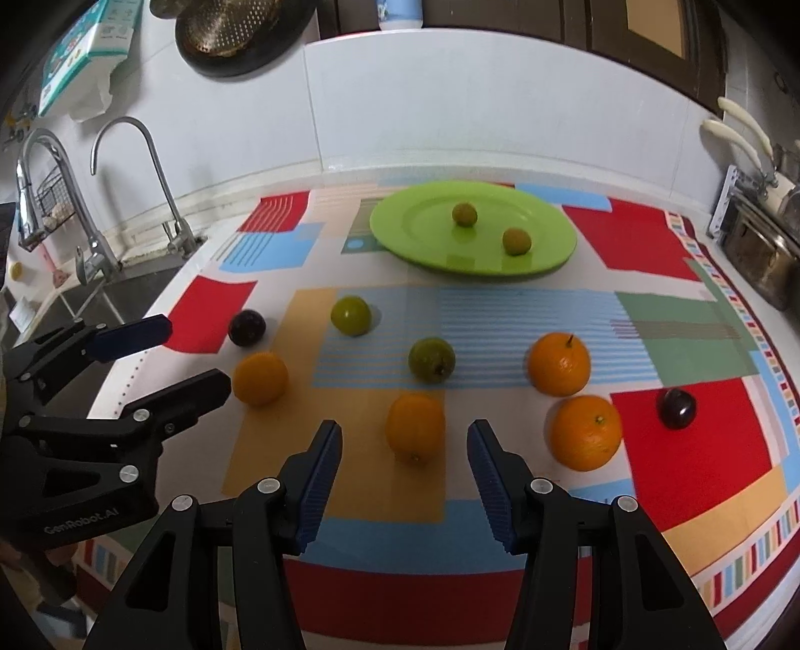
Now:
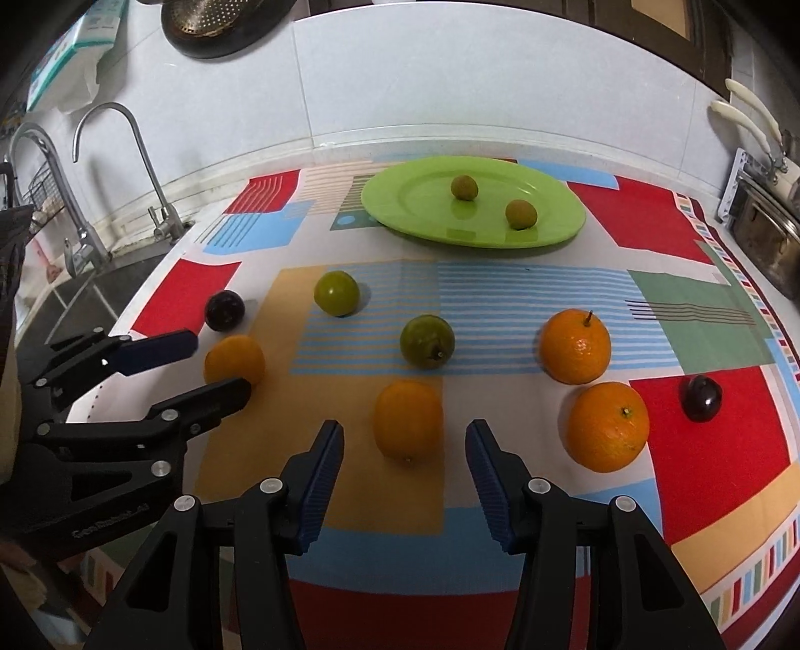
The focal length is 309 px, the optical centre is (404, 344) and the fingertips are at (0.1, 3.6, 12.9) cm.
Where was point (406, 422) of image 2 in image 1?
[414, 427]
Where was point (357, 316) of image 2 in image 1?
[369, 335]
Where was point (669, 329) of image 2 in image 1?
[650, 346]
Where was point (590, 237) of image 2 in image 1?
[581, 261]
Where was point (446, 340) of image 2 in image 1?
[448, 358]
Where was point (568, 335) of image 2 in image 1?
[552, 355]
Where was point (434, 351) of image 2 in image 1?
[437, 368]
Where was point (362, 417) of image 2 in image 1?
[376, 424]
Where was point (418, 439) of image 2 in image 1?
[424, 440]
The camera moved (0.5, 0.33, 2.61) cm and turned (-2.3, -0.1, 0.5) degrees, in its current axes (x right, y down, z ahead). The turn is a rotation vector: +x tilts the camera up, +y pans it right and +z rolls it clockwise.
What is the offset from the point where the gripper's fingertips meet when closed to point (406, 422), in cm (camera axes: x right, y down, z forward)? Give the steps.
In image 1: (414, 427)
Lens distortion: small
Corrected for the turn = (414, 427) rotated by (2.3, 0.1, -0.5) degrees = (415, 414)
Disparity in x = 415 - 406 = 9 px, too small to triangulate
Depth ≈ 11.7 cm
Right of the camera = (x - centre x) * depth / focal length = (406 - 404) * 11.7 / 309 = 0.1 cm
Down from the camera = (y - centre y) * depth / focal length = (422 - 344) * 11.7 / 309 = 3.0 cm
Offset = (right, down, depth) - fingertips = (0.1, 3.0, 11.7) - (0.1, 3.6, 12.9) = (0.0, -0.6, -1.2) cm
Between the fingers? yes
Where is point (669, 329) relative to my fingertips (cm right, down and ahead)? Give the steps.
In image 1: (650, 346)
Lens distortion: too large to triangulate
Depth ≈ 16.6 cm
Right of the camera ≈ 19.7 cm
Down from the camera ≈ -1.1 cm
Offset = (right, down, depth) - fingertips = (19.7, -1.1, 16.6) - (0.1, 3.6, 12.9) = (19.6, -4.7, 3.7) cm
Between the fingers? no
